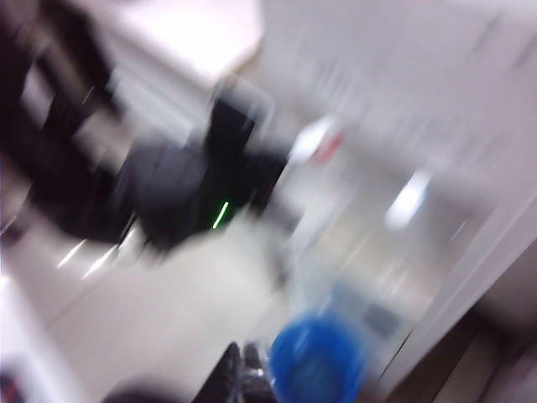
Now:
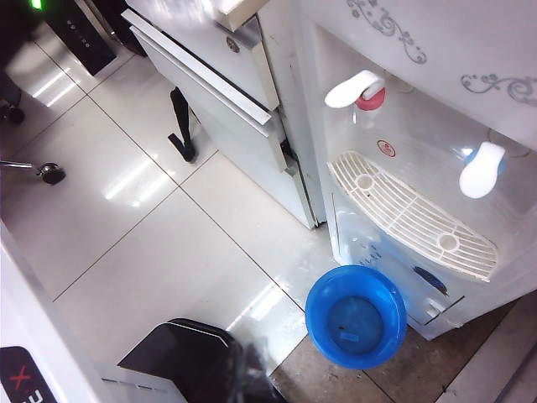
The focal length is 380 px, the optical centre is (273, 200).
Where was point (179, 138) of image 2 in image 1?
hidden
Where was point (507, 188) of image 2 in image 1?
[436, 218]
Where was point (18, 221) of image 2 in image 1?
out of view
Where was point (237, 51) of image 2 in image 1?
hidden
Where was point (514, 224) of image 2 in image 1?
[446, 250]
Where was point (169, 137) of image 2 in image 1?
hidden
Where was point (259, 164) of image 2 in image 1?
hidden
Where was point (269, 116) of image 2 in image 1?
hidden
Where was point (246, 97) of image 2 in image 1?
hidden
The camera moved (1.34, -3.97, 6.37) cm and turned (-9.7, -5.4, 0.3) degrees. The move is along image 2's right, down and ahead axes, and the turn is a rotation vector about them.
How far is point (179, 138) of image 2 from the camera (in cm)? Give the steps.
Match in image 1: hidden, so can't triangulate
Estimated depth ≈ 138.2 cm
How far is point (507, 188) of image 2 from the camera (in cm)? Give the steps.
Match in image 1: (436, 218)
Lens distortion: small
Without the rotation = (436, 218) rotated by (9.7, 5.4, -0.3) degrees = (482, 152)
Disparity in y = 152 − 188 = -36 px
Pixels from centre = 152 − 200 = -48 px
Depth = (focal length × move down − pixels from centre × move ahead) / disparity = (380 × (-3.97) − (-48) × 6.37) / (-36) = (-1508.6 − (-305.76)) / (-36) = -1202.84 / (-36) = 33.4 cm
